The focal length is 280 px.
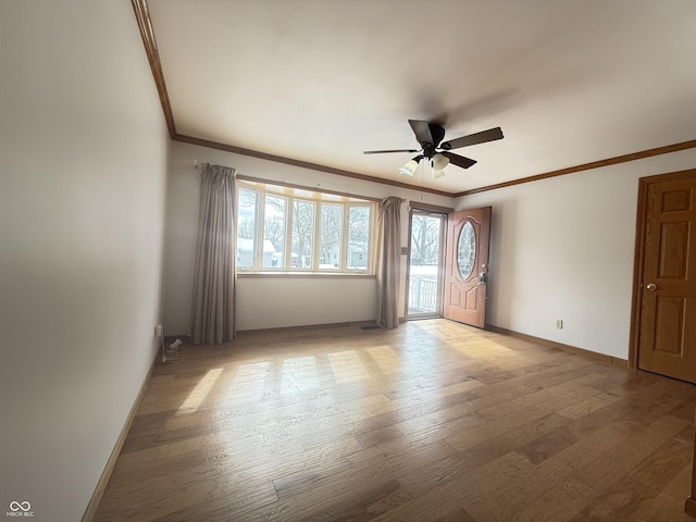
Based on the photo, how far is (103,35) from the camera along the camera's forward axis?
3.82 feet

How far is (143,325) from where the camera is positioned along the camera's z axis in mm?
2129

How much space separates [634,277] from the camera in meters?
3.20

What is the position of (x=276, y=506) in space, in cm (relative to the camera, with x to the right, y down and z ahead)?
(-33, 114, 128)

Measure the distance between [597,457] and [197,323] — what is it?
12.2 ft

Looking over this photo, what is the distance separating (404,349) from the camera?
11.6 feet

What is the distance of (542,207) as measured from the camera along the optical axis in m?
4.11

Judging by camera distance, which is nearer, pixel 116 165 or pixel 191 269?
pixel 116 165

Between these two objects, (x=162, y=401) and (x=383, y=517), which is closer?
(x=383, y=517)

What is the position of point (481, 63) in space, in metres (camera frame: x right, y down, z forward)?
(0.90, -1.34, 1.88)

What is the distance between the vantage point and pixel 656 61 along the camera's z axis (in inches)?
69.6

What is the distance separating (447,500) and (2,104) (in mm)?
2099

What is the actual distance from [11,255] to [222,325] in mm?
2942

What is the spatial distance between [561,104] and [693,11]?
0.87 meters

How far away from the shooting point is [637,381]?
285 cm

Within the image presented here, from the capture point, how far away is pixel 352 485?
4.62 feet

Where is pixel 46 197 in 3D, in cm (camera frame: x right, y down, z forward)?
(-88, -19, 81)

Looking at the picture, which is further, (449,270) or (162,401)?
(449,270)

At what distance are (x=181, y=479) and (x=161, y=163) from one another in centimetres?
258

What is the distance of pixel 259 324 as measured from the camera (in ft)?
12.7

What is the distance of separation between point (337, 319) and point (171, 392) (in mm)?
2516

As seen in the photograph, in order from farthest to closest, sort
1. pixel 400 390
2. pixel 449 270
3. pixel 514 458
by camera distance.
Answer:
pixel 449 270
pixel 400 390
pixel 514 458

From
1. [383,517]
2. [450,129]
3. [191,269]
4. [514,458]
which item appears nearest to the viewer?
[383,517]
